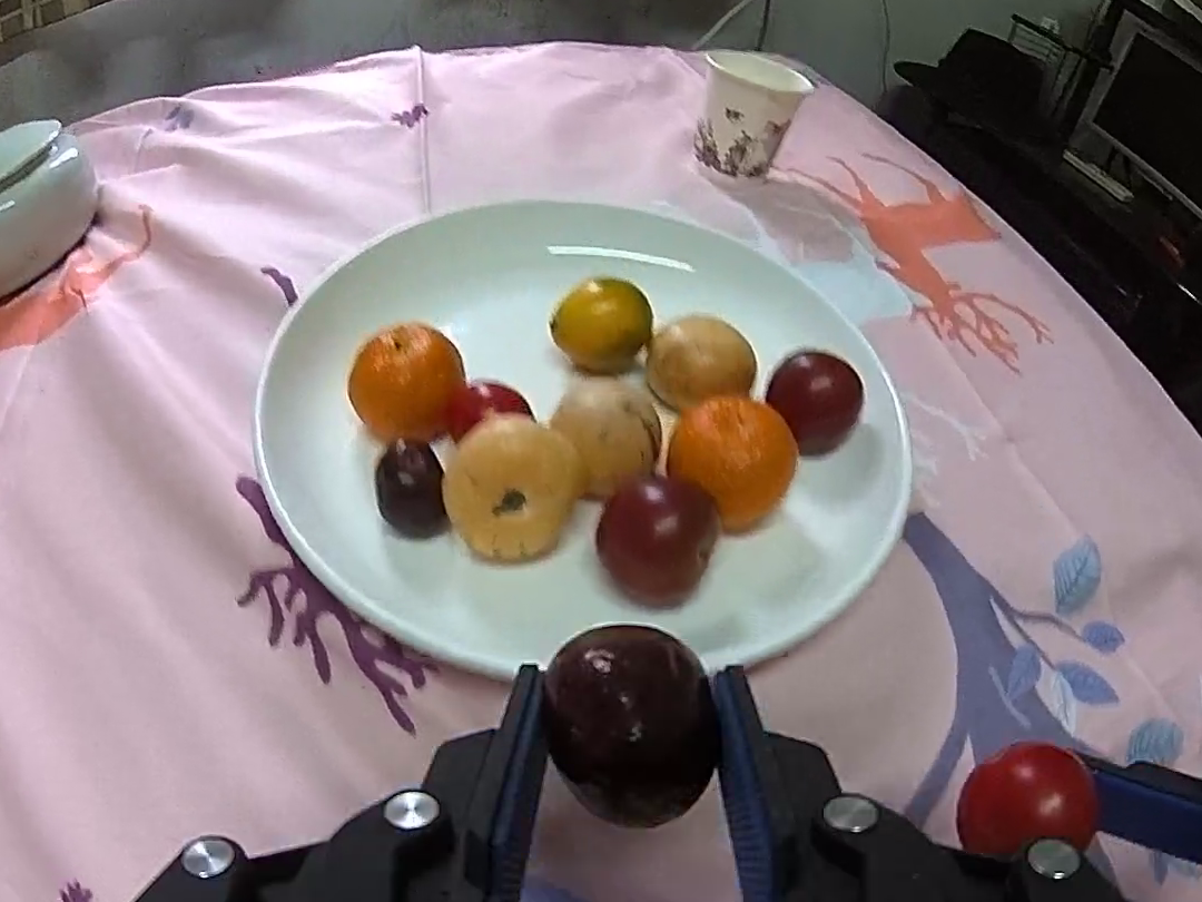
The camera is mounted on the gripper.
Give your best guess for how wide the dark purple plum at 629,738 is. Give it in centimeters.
I'd estimate 2.8 centimeters.
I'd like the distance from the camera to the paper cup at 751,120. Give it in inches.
Maybe 15.0 inches.
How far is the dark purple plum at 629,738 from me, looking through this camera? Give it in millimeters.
Roughly 102 millimeters.
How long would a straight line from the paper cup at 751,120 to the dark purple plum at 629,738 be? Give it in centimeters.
About 40.4 centimeters, straight-line.
